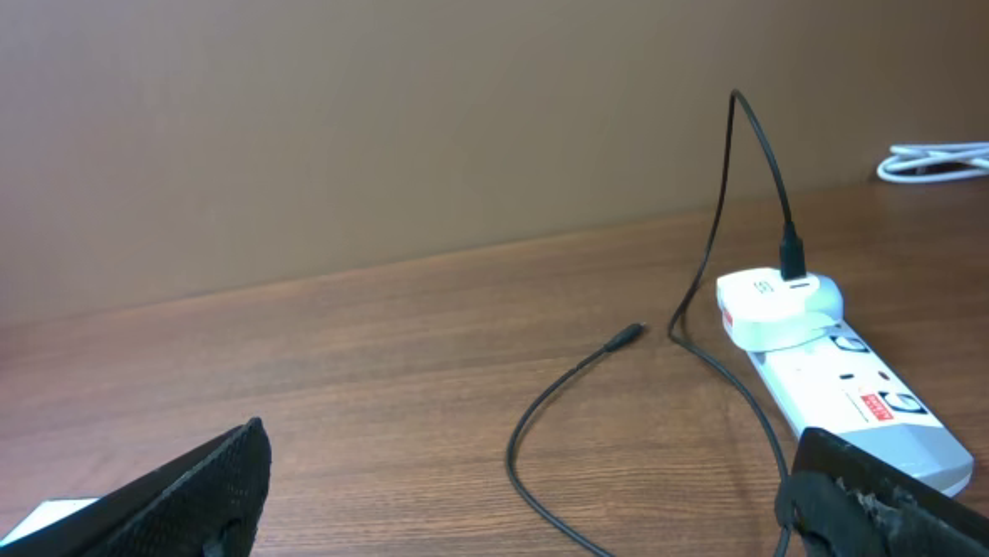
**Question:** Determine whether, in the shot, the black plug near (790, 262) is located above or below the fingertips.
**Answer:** Above.

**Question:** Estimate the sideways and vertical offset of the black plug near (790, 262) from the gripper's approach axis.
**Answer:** 0.163 metres right, 0.077 metres down.

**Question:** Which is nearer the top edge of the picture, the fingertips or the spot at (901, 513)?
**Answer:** The fingertips.

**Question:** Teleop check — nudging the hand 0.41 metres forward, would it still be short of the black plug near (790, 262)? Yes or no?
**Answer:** No.

